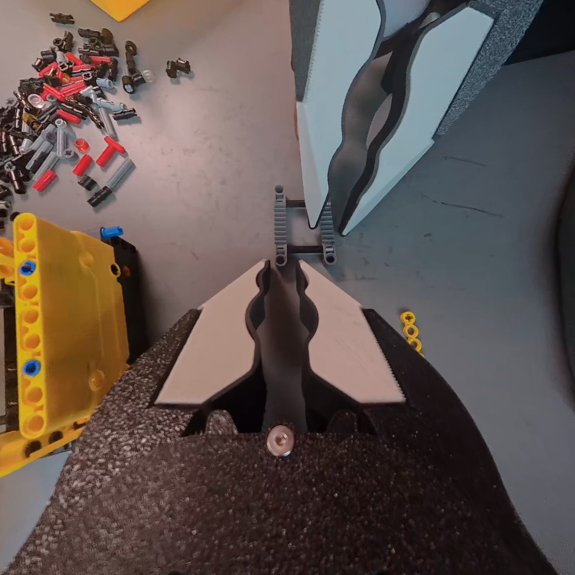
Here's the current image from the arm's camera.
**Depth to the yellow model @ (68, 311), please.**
The depth is 8.7 cm.

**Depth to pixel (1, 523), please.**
The depth is 12.5 cm.

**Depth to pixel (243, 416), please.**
The depth is 13.6 cm.

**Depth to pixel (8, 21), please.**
The depth is 19.2 cm.

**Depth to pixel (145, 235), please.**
The depth is 15.9 cm.

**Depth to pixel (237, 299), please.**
The depth is 10.1 cm.

